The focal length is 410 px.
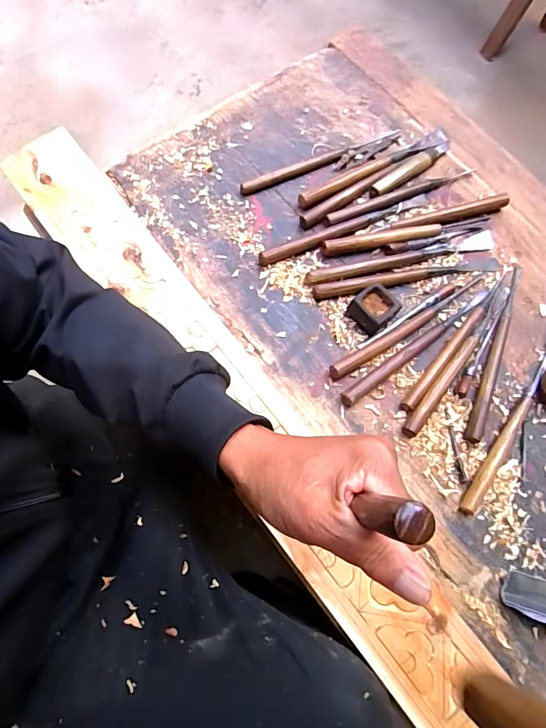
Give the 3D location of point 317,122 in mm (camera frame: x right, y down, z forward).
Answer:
(61, -353, 656)

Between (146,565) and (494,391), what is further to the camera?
(494,391)

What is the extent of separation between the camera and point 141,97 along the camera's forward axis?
50.54 inches

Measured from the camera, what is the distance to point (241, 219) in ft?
1.88

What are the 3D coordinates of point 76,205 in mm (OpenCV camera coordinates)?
(-251, -198, 521)

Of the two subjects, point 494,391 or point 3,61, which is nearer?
point 494,391

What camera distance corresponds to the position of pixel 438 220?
1.933ft

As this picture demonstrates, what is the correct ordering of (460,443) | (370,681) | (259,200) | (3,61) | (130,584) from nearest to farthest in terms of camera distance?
(370,681)
(130,584)
(460,443)
(259,200)
(3,61)

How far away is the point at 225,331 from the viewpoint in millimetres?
481

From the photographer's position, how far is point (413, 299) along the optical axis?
55.1 centimetres

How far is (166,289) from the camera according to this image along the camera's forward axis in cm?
49.0

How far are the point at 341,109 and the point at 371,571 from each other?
26.49 inches

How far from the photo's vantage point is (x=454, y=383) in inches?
19.83

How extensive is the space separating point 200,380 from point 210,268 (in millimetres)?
279

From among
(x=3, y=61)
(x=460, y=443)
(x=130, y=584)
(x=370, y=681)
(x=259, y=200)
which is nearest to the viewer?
(x=370, y=681)

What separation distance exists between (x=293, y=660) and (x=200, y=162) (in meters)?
0.63

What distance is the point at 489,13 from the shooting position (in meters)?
1.52

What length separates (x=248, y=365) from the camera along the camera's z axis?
481mm

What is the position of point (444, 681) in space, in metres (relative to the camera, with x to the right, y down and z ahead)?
(0.157, 0.294, 0.359)

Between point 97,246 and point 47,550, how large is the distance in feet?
1.17

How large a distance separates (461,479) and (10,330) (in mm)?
465

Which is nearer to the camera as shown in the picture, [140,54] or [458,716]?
[458,716]

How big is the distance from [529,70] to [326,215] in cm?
135.3
